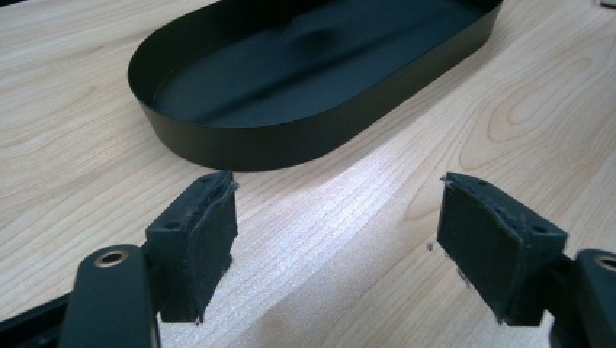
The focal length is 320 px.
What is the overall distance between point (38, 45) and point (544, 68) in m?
0.41

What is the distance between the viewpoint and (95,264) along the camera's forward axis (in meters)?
0.06

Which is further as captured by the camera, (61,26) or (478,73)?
(61,26)

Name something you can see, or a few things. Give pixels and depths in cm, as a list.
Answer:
- black oval tray (240, 148): 15.3 cm

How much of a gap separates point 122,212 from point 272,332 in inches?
3.74

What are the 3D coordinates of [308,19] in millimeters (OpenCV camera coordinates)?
(0, -137, 277)

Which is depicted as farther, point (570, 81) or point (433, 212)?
point (570, 81)

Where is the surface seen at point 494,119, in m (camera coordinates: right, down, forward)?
(0.110, -0.032, 0.185)

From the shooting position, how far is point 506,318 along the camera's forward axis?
69 millimetres

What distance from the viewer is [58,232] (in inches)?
5.79

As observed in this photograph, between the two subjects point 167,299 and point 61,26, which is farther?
point 61,26

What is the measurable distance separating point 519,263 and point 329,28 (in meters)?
0.25

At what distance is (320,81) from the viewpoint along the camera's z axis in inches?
8.48

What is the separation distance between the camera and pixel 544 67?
0.22 m

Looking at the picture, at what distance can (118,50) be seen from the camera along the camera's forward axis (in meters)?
0.26

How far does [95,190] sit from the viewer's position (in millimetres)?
163

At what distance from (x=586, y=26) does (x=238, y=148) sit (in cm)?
29.4

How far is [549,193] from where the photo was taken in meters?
0.15
